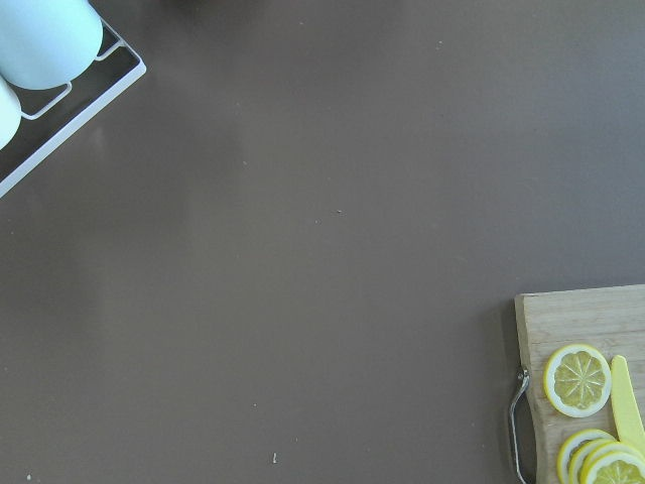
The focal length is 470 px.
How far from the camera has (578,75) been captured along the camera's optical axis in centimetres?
44.2

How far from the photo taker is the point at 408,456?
0.384m

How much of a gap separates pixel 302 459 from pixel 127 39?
1.253ft

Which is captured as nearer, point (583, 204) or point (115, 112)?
point (115, 112)

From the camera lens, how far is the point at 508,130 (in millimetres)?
428

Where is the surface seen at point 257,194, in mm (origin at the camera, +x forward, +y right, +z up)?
(398, -56, 43)

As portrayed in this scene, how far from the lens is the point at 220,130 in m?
0.402

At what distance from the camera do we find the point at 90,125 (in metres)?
0.392

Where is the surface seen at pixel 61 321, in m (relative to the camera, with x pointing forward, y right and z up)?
(0.371, -0.207, -0.061)

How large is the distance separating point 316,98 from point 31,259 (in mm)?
271

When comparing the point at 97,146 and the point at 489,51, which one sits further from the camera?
the point at 489,51

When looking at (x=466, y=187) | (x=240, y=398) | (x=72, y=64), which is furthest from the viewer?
(x=466, y=187)

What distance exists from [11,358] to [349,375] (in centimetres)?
26.6

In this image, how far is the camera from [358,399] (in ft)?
1.266

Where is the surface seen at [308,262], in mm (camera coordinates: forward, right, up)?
(396, -12, -15)

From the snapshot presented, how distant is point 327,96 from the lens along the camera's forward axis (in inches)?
16.34

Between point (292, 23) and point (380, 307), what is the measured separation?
0.263 meters

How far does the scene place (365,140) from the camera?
413 millimetres

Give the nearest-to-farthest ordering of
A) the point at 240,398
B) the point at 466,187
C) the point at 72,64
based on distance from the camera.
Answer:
the point at 72,64, the point at 240,398, the point at 466,187

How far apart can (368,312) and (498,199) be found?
0.155 m

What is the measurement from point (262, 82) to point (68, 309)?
248 mm

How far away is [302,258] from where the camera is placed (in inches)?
15.58
